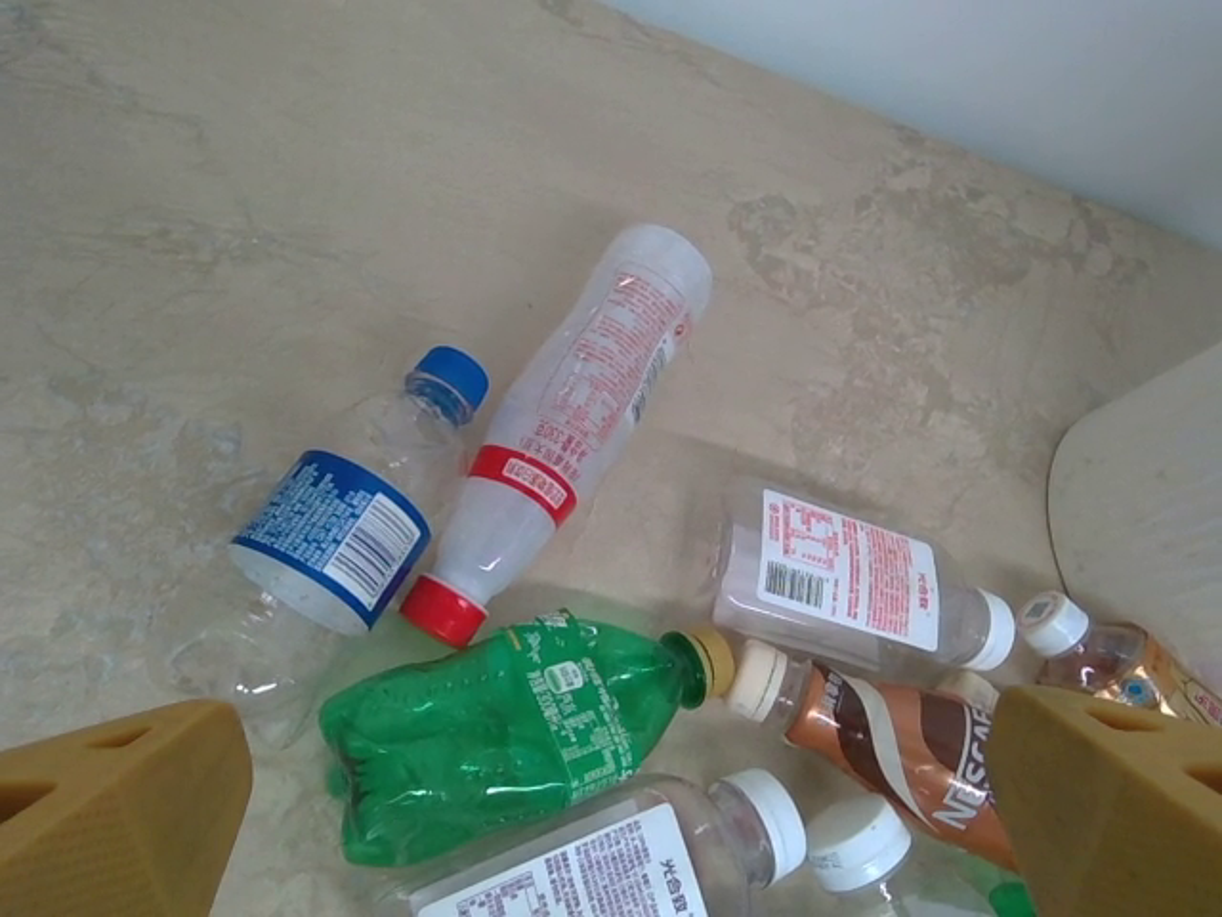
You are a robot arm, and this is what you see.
Query: Scanning the photo from its left edge to its right, does the centre come after or before the brown bottle at (x=909, y=744)?
Result: before
Query: Suppose the brown bottle at (x=909, y=744) and a cup placed at the exact middle of the image trade positions. Which way does the brown bottle at (x=909, y=744) travel, right or left?
Result: left
Query: If this picture were rotated 90 degrees clockwise, which of the pink-and-white labelled bottle at (x=569, y=411) or the brown bottle at (x=909, y=744) would be further left?
Result: the brown bottle
Query: If you slide a sheet of paper down over the printed photo from its top edge, which of the pink-and-white labelled bottle at (x=569, y=411) or the red cap at (x=447, y=616) gets hidden first?
Result: the pink-and-white labelled bottle
